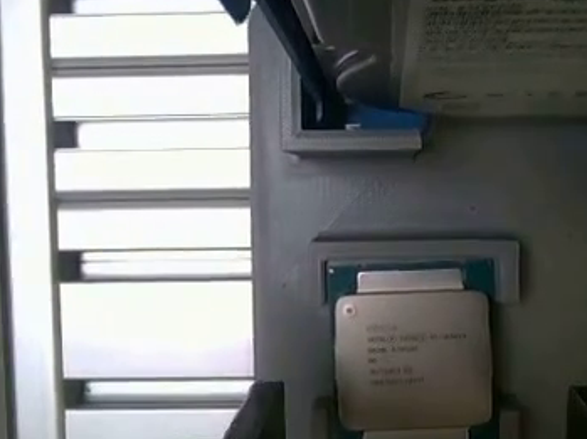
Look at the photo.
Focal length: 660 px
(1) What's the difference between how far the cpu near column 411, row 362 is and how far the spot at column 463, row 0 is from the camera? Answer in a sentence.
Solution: Taking the spot at column 463, row 0 as the reference, the cpu near column 411, row 362 is farther away by 100 millimeters.
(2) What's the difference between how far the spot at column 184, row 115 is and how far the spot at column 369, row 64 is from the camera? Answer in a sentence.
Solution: Taking the spot at column 369, row 64 as the reference, the spot at column 184, row 115 is farther away by 91 millimeters.
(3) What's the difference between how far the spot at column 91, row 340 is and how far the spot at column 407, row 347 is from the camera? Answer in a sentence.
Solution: Taking the spot at column 407, row 347 as the reference, the spot at column 91, row 340 is farther away by 35 millimeters.
